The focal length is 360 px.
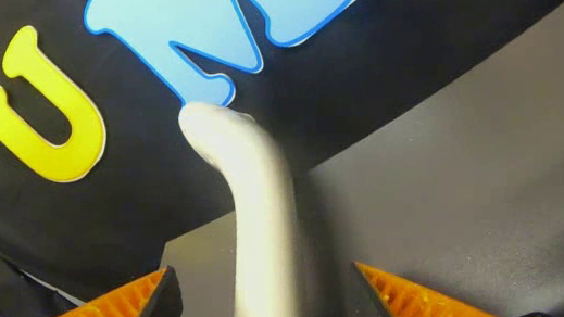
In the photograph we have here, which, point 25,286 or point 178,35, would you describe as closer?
point 178,35

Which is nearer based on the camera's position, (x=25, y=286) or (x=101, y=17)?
(x=101, y=17)

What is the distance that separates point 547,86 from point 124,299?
0.24 m

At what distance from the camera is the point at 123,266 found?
77.0 centimetres

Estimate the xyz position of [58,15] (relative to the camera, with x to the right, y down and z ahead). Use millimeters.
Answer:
(-365, -259, 452)

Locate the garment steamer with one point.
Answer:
(262,239)

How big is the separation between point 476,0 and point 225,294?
51.4 centimetres

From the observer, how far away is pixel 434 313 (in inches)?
4.34

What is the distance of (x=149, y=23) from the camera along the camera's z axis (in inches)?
18.05

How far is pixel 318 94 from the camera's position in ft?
1.67

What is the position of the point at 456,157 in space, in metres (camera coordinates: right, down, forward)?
(0.100, 0.002, 0.187)

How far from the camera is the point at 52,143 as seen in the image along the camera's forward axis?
0.59m

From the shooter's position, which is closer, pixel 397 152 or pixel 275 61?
pixel 397 152

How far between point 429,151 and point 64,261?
0.91m

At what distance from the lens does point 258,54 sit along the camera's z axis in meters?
0.48

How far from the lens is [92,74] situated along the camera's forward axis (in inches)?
20.13

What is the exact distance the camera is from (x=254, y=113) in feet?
1.75

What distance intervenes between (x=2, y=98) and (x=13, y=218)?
0.37 m
